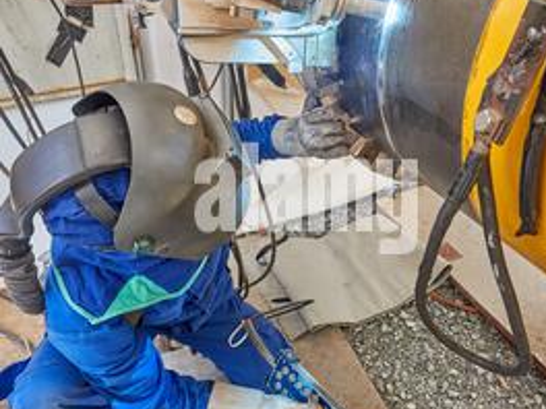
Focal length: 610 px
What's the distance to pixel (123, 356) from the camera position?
1218 millimeters
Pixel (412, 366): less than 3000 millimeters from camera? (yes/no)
yes
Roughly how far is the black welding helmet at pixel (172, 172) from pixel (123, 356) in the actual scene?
423 millimeters
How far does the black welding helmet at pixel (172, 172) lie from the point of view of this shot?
1025 millimeters
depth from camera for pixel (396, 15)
918 millimeters
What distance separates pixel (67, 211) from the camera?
1089 millimeters
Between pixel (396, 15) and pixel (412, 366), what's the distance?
1163 millimeters
